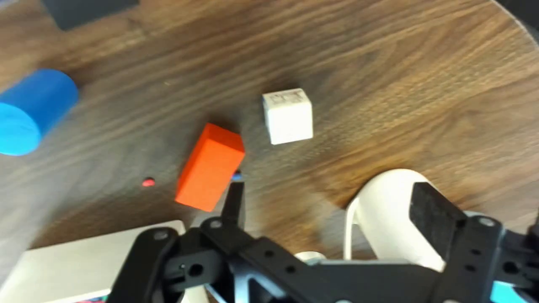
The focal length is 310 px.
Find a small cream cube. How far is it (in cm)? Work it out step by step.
Position in the image: (289, 117)
Edge pixels: (284, 90), (293, 142)
Apparent size = √((293 − 284)² + (142 − 90)²) = 53 px
Actual size ≈ 3.9 cm
Depth = focal length × actual size ÷ apparent size = 310 × 3.9 ÷ 53 = 22.8 cm
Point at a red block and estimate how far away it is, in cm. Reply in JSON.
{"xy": [210, 168], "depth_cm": 22.8}
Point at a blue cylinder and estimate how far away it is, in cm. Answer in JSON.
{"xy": [38, 110], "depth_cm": 16.4}
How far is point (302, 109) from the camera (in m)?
0.220
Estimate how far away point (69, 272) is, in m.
0.242
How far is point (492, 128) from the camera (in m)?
0.305
